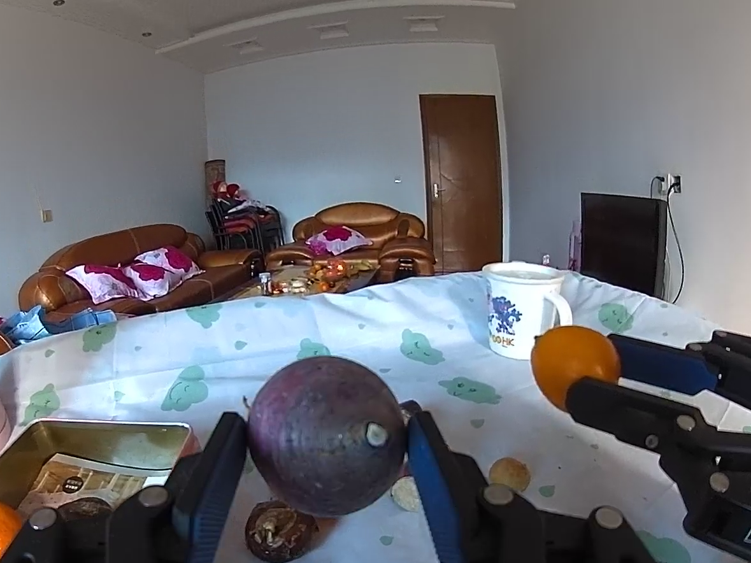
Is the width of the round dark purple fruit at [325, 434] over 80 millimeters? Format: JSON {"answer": false}
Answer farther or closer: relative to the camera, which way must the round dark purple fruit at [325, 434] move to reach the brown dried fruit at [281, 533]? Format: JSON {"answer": "farther"}
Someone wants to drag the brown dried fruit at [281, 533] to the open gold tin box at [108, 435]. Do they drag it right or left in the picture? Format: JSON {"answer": "left"}
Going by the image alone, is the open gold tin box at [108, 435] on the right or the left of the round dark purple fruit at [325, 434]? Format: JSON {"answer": "left"}
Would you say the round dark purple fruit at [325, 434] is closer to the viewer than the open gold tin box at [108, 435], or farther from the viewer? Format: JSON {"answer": "closer"}
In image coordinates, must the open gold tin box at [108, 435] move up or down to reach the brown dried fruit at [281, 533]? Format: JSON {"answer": "down"}
